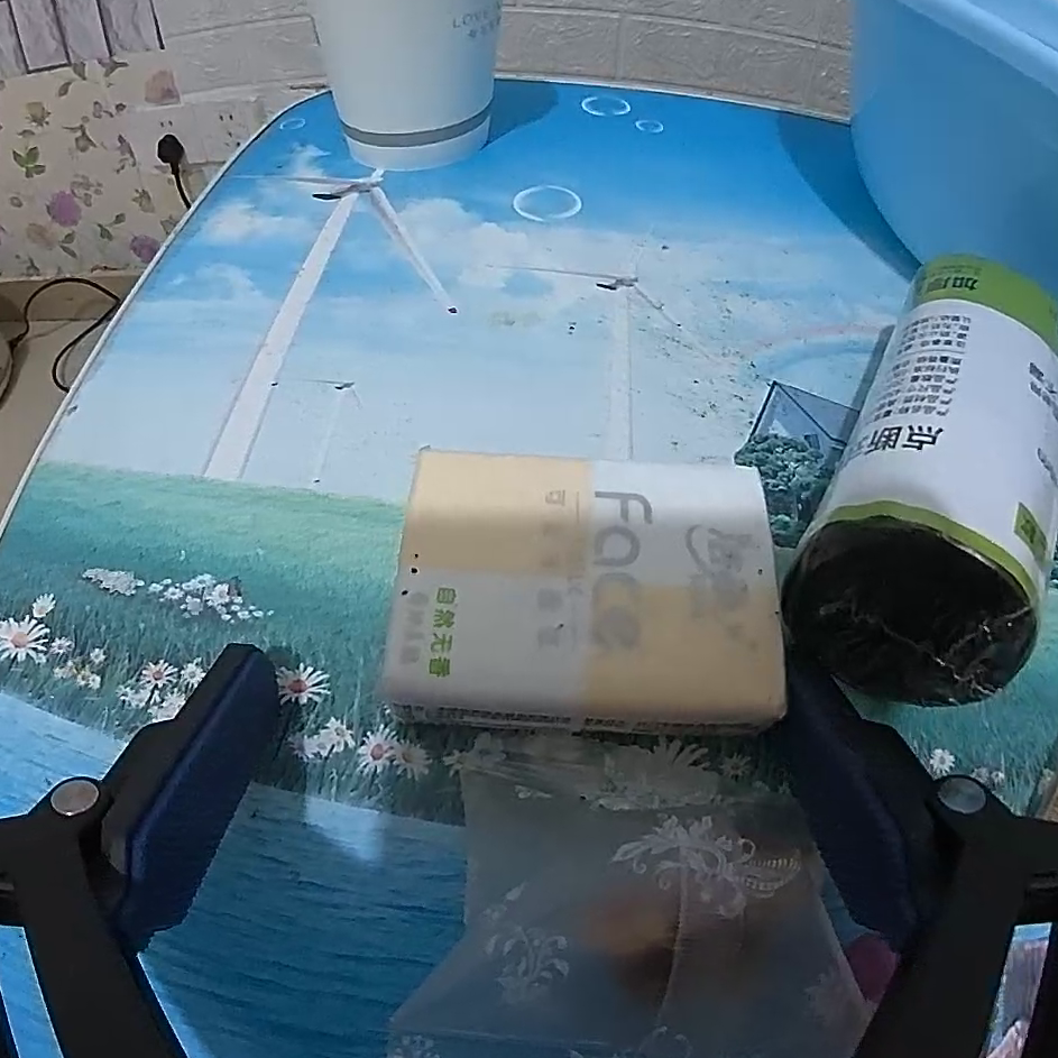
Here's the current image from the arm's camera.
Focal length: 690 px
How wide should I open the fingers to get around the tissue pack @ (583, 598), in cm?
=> 6.1
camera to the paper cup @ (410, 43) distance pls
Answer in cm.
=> 17.7
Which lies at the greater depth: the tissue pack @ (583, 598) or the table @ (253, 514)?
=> table
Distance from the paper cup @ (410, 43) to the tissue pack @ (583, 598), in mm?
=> 169
